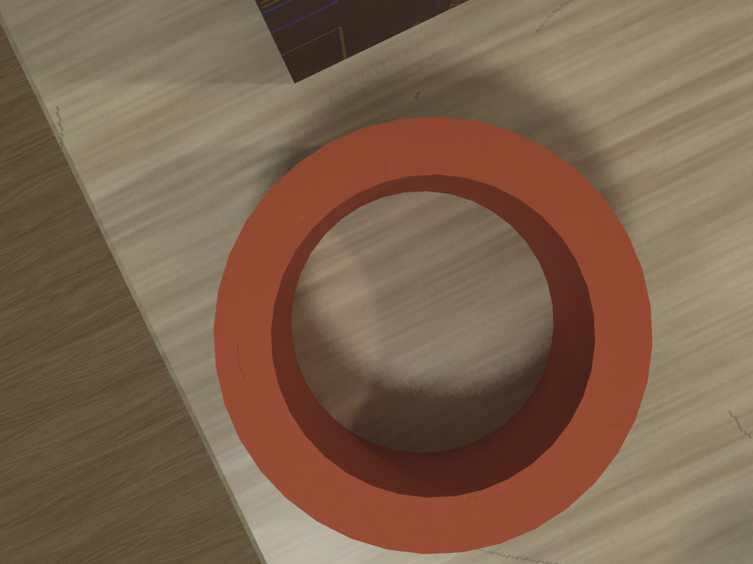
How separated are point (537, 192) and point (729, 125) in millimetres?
83

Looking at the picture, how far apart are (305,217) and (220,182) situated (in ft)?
0.19

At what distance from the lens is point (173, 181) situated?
250 millimetres

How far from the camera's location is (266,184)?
25.0 cm

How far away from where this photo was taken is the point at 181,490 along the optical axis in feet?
3.39

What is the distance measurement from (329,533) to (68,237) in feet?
2.81

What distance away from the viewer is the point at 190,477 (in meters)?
1.03

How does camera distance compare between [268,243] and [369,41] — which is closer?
[268,243]

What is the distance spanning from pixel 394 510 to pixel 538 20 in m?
0.14

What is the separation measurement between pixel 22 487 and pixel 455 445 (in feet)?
3.02

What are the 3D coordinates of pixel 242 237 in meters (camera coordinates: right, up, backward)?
(-0.031, 0.010, -0.203)

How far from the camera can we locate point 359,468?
0.21 metres

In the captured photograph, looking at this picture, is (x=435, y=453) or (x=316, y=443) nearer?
(x=316, y=443)

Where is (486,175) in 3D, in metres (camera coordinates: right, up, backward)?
(0.026, 0.025, -0.202)

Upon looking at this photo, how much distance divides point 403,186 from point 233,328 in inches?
2.38

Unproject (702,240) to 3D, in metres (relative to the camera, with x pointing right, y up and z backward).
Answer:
(0.094, 0.012, -0.251)

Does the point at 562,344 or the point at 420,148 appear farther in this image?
the point at 562,344

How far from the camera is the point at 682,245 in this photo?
0.822ft

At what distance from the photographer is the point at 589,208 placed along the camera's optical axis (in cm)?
20.2

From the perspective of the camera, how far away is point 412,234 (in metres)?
0.25

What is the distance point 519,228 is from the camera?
24.2 centimetres
